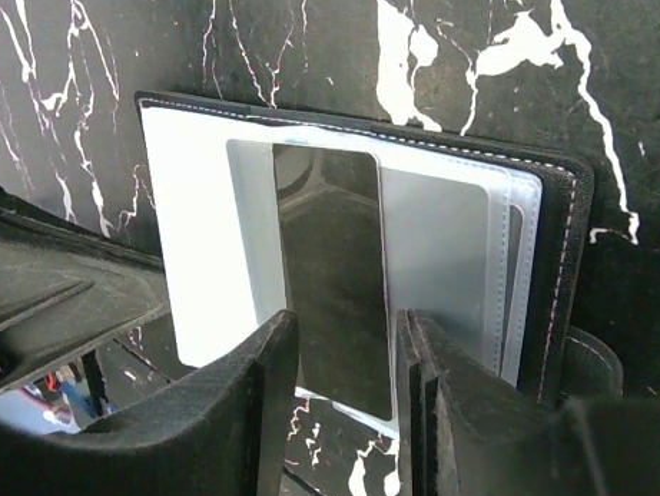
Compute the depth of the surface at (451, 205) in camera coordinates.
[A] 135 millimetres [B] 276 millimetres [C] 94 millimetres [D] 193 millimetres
A

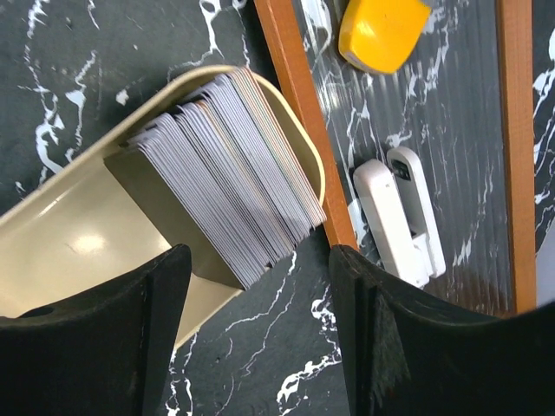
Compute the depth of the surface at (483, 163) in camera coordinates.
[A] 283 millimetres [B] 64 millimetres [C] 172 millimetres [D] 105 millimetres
A

